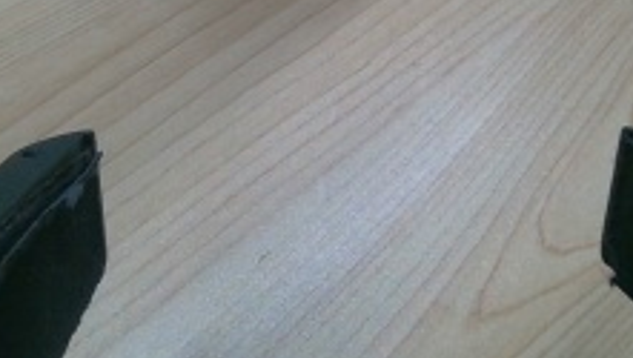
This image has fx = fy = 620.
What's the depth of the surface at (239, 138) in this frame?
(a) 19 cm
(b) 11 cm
a
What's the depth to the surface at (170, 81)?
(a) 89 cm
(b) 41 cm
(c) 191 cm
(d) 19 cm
d
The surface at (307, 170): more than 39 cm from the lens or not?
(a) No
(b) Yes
a
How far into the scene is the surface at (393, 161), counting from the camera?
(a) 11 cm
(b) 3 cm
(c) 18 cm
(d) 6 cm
c
